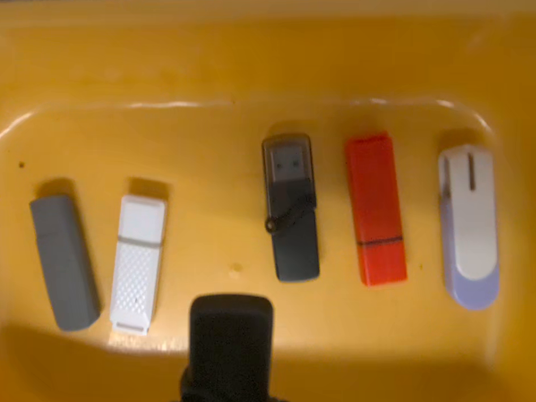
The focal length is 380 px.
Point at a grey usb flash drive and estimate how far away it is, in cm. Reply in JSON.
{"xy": [60, 241], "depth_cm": 16.1}
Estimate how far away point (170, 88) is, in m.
0.150
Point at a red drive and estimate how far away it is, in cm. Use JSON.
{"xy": [369, 152], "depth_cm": 14.5}
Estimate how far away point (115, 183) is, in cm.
16.3
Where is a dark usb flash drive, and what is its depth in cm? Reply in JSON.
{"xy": [286, 149], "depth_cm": 14.8}
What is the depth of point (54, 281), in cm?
16.4
